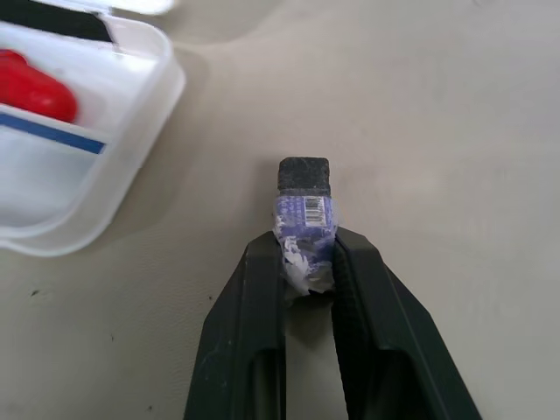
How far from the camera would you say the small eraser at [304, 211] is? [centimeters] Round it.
Approximately 9 centimeters

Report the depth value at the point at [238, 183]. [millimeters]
Approximately 119 millimeters

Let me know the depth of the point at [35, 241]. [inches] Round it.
Approximately 4 inches

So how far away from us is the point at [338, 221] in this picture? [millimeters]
Approximately 113 millimeters

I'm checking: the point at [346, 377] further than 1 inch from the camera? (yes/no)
Yes

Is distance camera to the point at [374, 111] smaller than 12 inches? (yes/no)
Yes

